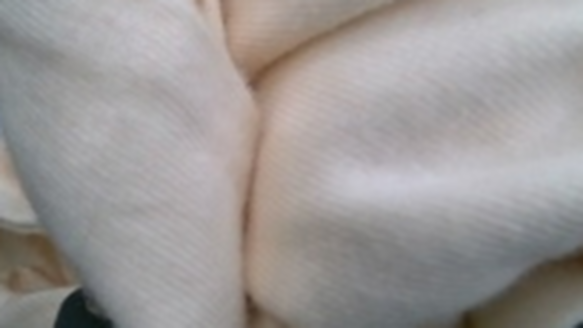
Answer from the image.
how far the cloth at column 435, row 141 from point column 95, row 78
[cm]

3.6 centimetres

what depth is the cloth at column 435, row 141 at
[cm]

6.5 centimetres

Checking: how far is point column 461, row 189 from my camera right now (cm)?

6.2 centimetres

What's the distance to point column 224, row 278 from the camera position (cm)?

6.8 centimetres

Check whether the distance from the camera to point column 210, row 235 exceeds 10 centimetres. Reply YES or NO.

NO

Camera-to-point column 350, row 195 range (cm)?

6.4 centimetres

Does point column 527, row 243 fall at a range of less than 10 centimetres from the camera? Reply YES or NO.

YES

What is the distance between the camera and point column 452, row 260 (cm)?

6.2 centimetres

